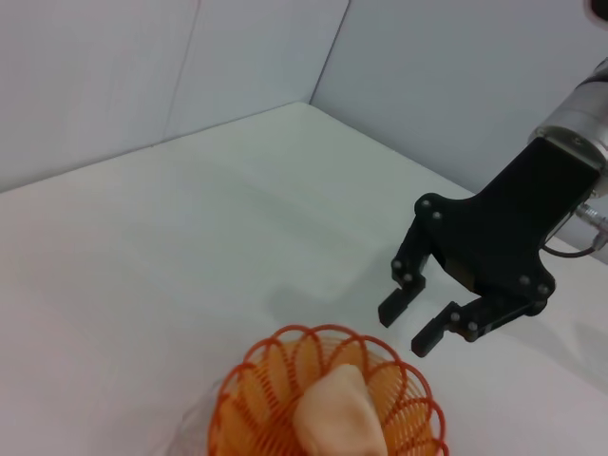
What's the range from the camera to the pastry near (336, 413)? around 33.1 cm
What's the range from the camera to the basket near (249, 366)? around 34.6 cm
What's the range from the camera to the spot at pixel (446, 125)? around 86.8 cm
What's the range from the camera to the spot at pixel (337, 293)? around 53.0 cm
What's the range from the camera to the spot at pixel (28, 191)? around 48.1 cm
